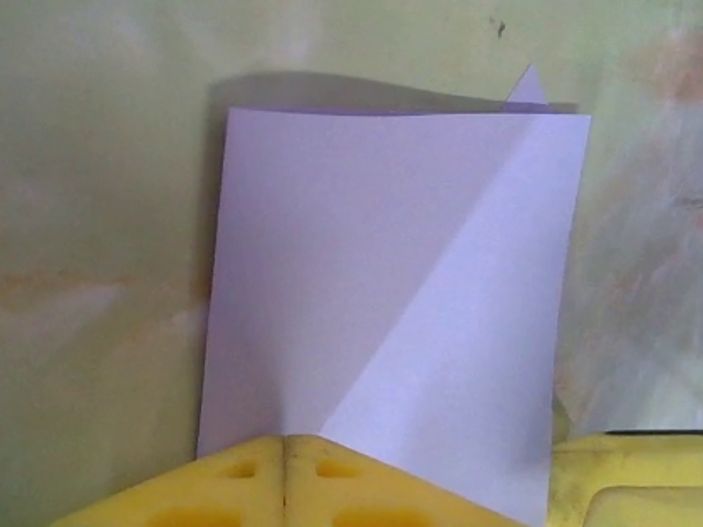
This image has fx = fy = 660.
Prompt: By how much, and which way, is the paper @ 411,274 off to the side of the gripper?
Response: right: 21mm

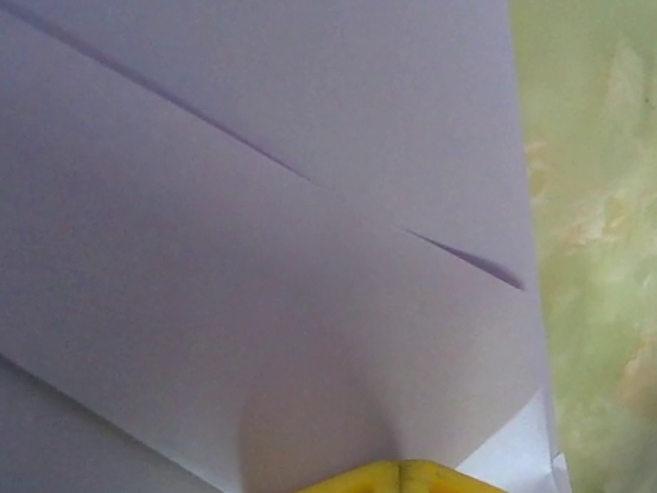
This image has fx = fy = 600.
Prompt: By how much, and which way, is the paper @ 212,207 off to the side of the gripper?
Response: left: 21mm

